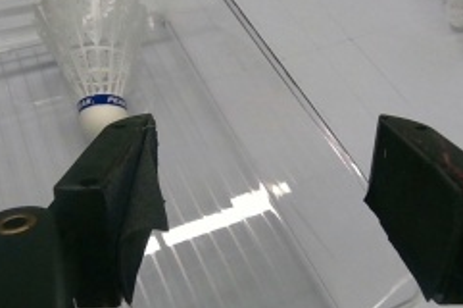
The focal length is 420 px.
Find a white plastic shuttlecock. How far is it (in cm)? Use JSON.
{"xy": [89, 14], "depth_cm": 22.0}
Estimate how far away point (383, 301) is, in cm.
21.0
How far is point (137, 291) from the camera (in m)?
0.199
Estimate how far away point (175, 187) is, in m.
0.231
